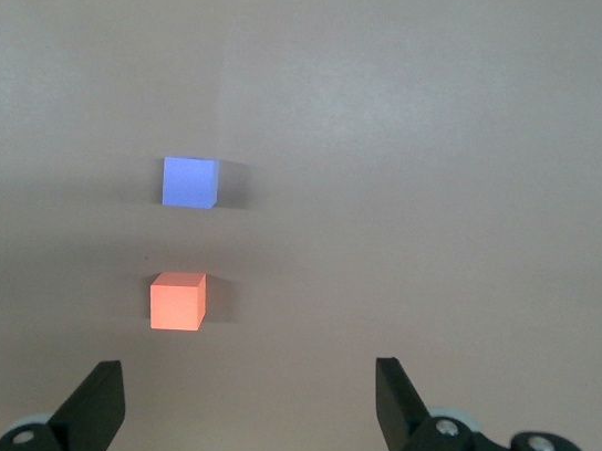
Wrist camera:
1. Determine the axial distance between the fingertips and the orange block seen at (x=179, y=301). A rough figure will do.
That'd be 39 cm.
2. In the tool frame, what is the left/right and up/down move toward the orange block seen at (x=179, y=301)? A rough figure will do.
Move 11 cm to the left and 10 cm down.
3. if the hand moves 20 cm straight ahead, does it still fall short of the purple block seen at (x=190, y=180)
Yes
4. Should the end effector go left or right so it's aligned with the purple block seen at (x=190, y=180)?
I'd say left.
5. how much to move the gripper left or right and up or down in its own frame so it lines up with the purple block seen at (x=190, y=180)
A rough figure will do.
To line the gripper up with the purple block seen at (x=190, y=180) in its own frame, it should move 9 cm to the left and 5 cm up.
